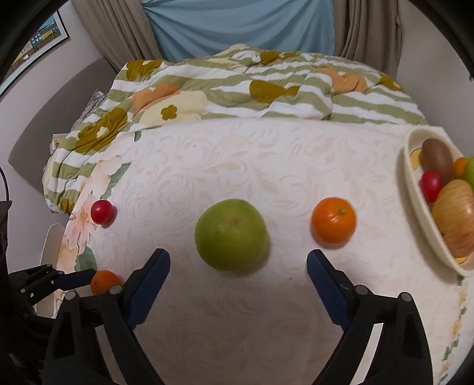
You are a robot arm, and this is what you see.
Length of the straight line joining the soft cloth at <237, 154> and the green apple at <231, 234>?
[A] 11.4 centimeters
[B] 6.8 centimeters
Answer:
A
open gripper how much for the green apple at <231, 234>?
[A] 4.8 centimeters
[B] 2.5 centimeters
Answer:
A
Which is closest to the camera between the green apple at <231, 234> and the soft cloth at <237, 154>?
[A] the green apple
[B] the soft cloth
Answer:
A
